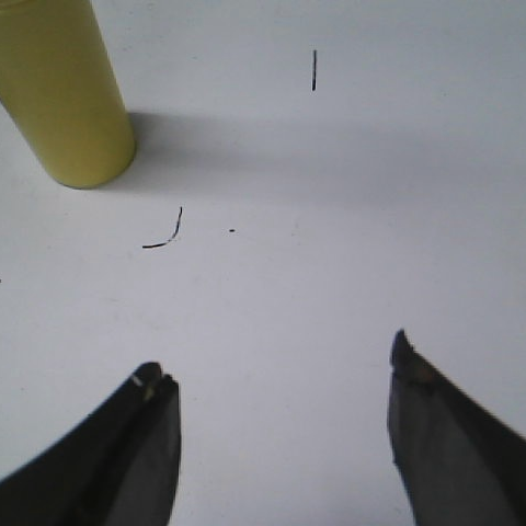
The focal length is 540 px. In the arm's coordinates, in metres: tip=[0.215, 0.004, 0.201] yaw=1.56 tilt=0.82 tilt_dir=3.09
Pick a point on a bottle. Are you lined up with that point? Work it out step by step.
Bottle: at (38, 49)
Where the gripper would land if it went straight down: (272, 472)
Offset right in the image ≈ -0.105 m
Offset up in the image ≈ 0.172 m
Image right, in the arm's axes = (cos(yaw), sin(yaw)) = (cos(1.56), sin(1.56)) = (0.011, 1.000)
Image up, in the arm's axes = (-sin(yaw), cos(yaw)) = (-1.000, 0.011)
Move = offset right * image right + offset up * image up = -0.105 * (0.011, 1.000) + 0.172 * (-1.000, 0.011) = (-0.173, -0.103) m
Target = tip + move = (0.215, 0.004) + (-0.173, -0.103) = (0.042, -0.099) m
Length of the move = sqrt((-0.173)^2 + (-0.103)^2) = 0.201 m
Lined up (within 0.02 m)? 0.201 >= 0.02, so no
